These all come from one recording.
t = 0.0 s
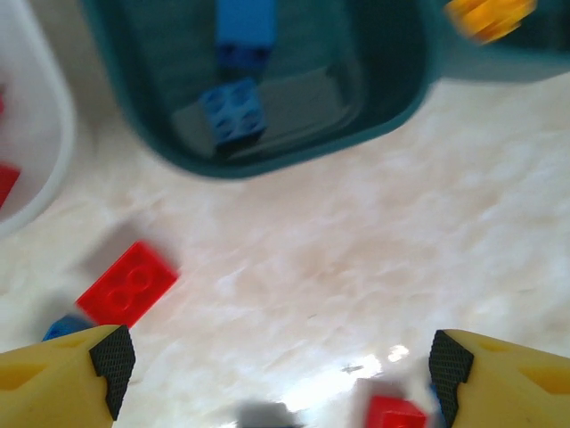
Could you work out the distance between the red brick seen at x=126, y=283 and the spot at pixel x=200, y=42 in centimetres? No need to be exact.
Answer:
15
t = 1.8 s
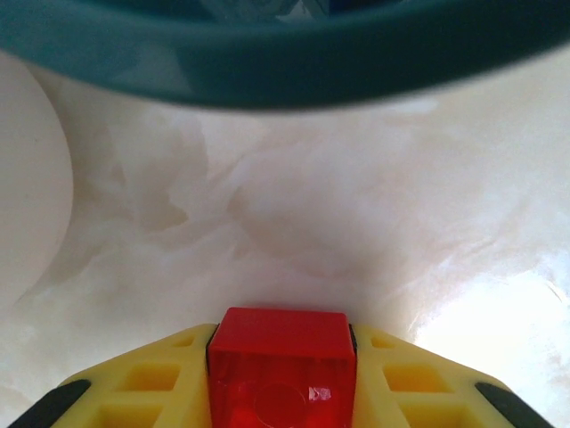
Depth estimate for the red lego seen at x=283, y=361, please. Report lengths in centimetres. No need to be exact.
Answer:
7
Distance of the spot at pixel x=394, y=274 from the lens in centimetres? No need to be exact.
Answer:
9
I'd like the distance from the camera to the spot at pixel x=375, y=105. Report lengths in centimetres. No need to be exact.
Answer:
8
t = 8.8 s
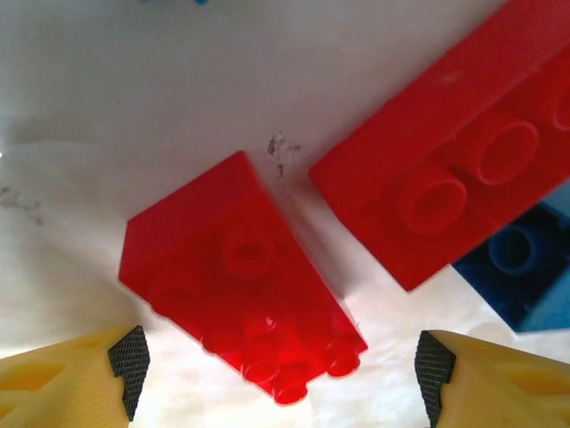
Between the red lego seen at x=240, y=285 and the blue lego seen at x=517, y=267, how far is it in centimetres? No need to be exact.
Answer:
7
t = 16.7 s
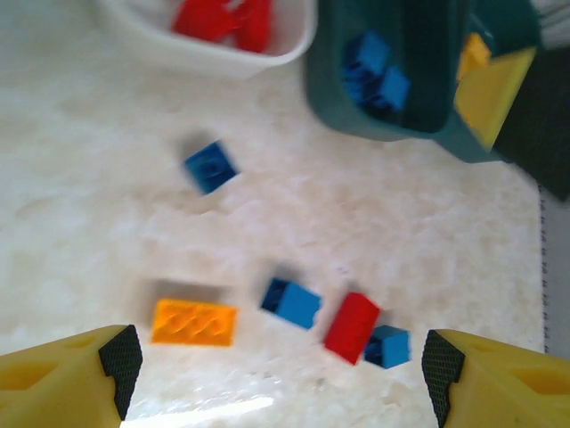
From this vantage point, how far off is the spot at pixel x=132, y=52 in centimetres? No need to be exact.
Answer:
27
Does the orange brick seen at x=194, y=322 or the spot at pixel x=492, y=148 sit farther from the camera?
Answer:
orange brick seen at x=194, y=322
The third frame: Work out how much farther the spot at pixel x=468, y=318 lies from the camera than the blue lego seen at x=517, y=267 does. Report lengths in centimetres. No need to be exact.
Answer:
5
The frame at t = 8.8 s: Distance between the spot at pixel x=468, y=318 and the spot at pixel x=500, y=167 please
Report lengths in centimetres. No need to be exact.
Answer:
9
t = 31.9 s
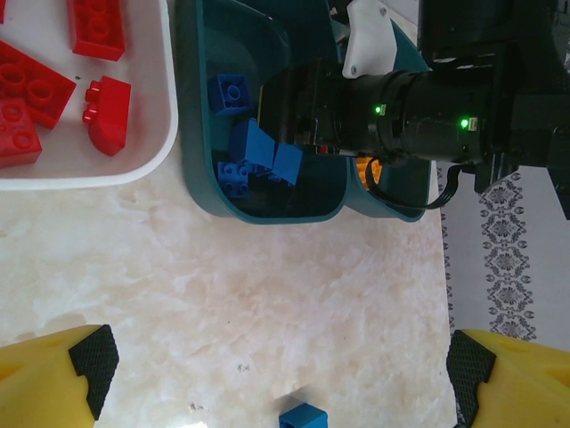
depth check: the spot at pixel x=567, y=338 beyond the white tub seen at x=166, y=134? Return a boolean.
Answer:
True
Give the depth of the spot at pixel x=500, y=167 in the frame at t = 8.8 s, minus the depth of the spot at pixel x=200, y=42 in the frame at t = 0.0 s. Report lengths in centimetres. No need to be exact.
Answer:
-15
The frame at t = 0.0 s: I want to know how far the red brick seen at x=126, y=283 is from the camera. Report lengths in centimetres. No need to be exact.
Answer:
20
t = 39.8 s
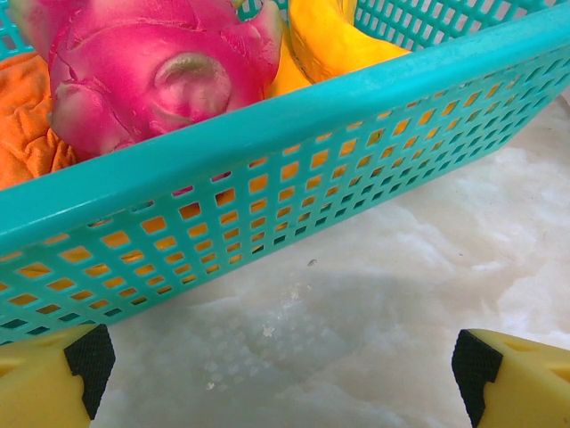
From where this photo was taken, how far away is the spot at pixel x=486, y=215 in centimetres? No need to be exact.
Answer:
18
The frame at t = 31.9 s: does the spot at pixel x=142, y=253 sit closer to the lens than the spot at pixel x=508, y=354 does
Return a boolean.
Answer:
False
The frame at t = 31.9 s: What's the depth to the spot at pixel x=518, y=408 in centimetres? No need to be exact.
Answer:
7
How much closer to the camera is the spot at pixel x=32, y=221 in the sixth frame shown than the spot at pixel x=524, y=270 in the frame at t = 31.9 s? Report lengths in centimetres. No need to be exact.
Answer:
53
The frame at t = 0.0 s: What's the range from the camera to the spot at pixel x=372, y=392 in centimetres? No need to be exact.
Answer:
24
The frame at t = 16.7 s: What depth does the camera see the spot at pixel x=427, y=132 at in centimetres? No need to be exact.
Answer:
35
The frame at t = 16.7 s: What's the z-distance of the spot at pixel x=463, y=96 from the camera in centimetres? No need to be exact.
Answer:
15
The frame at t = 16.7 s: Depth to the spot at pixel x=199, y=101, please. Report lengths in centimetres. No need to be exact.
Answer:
30
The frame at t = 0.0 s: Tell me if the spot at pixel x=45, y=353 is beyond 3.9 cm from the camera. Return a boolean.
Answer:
True
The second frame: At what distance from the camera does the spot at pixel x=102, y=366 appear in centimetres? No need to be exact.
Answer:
7
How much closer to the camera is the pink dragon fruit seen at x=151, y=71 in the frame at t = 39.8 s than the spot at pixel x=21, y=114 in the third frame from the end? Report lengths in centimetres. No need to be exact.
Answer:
12
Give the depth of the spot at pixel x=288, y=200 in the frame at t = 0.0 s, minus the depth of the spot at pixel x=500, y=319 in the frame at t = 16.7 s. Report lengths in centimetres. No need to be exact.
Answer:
-28
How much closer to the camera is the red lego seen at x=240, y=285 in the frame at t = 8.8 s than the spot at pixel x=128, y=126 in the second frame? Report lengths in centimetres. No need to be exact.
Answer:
2
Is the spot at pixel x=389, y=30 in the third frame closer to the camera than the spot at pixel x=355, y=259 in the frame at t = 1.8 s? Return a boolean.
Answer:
True
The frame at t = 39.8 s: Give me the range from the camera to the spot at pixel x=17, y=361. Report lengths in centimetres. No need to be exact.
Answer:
7
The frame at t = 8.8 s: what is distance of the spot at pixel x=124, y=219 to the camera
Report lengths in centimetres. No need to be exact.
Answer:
8
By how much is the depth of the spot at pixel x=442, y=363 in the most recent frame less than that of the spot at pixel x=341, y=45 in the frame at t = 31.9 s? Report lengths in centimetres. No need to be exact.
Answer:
23
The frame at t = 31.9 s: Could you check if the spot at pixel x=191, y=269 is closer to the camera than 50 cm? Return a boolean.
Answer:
True
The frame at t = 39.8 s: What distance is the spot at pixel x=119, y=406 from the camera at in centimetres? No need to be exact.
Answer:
14
